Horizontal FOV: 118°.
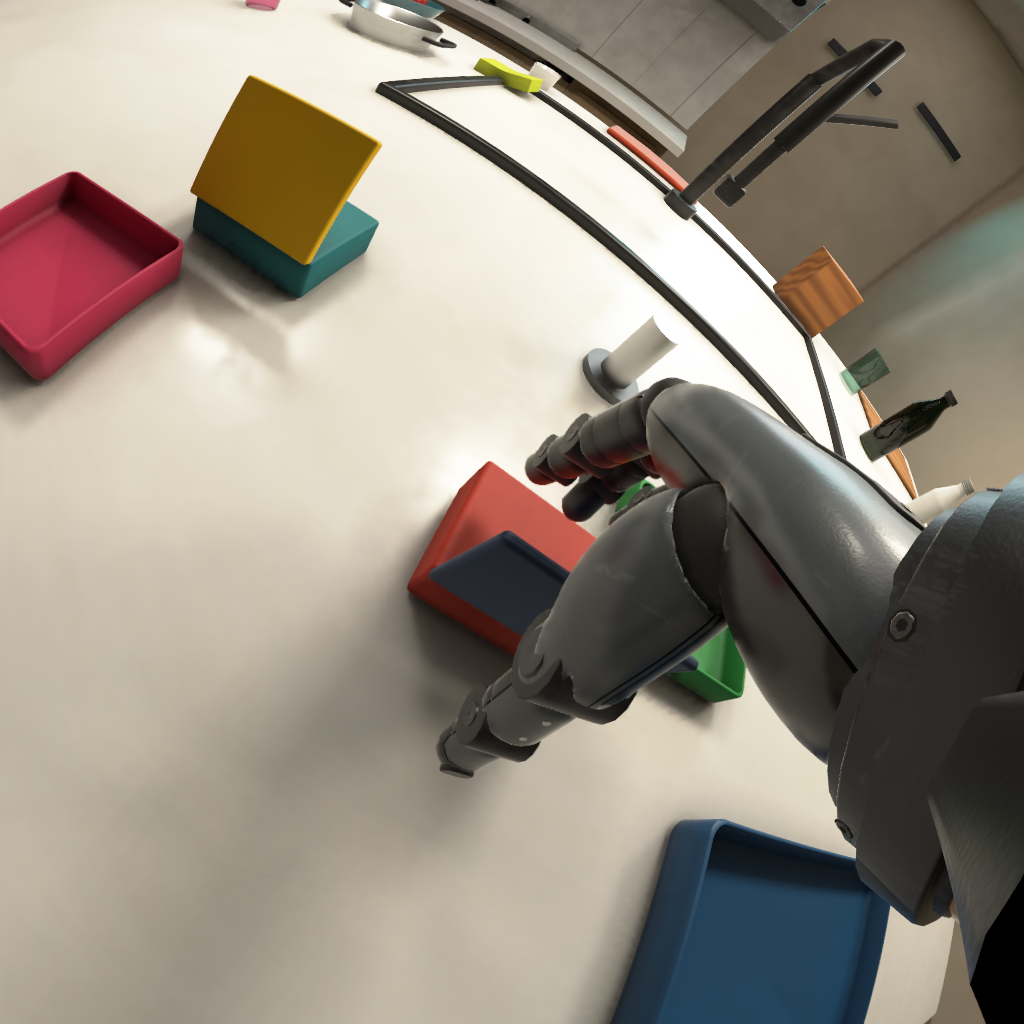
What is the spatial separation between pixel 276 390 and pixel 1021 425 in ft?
8.037

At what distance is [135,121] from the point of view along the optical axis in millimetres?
241

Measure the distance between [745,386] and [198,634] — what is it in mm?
639

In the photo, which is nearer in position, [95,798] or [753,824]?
[95,798]

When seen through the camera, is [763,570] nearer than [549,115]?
Yes

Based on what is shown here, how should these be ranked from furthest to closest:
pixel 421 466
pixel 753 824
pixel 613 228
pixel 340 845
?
pixel 613 228 > pixel 753 824 > pixel 421 466 > pixel 340 845

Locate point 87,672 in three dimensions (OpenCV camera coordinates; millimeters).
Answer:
(-165, 62, 137)

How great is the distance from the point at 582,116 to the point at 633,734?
1229mm

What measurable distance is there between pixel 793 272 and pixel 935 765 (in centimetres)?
131.9

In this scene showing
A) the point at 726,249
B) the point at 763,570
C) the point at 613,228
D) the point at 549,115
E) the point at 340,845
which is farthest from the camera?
the point at 726,249

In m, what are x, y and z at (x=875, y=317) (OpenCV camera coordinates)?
(2.344, -1.254, 2.449)

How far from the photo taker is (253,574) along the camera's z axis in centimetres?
19.4

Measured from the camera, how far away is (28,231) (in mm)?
167

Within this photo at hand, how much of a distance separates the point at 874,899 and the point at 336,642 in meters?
0.598

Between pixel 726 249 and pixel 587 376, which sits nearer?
pixel 587 376

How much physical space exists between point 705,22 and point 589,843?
322.0cm

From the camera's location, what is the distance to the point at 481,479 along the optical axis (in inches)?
9.40

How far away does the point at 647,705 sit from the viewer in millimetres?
281

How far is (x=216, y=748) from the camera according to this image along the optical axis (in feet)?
0.512

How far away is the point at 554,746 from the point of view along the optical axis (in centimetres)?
23.7

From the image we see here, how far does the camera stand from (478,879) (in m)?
0.185

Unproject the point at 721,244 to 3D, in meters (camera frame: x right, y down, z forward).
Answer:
(0.458, -0.585, 0.916)

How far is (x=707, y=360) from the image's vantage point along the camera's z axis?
1.806 feet
